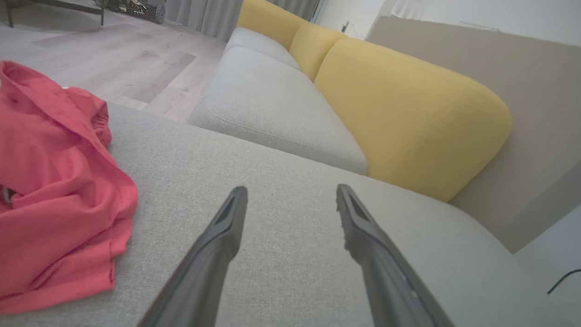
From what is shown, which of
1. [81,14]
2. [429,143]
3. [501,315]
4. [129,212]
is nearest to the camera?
[129,212]

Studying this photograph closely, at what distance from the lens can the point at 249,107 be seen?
0.644 metres

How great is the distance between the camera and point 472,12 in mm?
1242

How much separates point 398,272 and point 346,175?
0.448 meters

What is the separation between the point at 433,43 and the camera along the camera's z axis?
1.115 m

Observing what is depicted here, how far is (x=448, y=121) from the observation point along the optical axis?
615mm

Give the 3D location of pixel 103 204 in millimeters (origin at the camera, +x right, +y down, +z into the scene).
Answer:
(-159, 35, 186)

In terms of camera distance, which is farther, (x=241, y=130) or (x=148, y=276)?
(x=241, y=130)

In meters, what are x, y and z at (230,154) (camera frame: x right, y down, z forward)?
(-0.102, -0.015, 0.383)

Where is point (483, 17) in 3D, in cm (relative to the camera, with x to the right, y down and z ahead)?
(103.2, -78.6, 117.7)

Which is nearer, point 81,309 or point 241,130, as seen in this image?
point 81,309

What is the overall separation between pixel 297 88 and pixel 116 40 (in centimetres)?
159.0

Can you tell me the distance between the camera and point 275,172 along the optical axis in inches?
15.16

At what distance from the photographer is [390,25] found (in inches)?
59.14

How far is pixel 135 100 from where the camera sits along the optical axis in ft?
3.662

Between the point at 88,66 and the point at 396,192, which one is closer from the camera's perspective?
the point at 396,192

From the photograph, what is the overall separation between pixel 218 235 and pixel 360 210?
0.176ft

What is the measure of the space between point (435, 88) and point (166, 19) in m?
3.610

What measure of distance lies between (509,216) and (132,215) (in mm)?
935

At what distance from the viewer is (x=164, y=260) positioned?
0.199m

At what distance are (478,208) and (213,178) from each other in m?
0.857

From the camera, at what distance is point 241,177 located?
33.4 cm

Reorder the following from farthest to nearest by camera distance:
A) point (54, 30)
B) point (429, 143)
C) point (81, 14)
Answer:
point (81, 14), point (54, 30), point (429, 143)
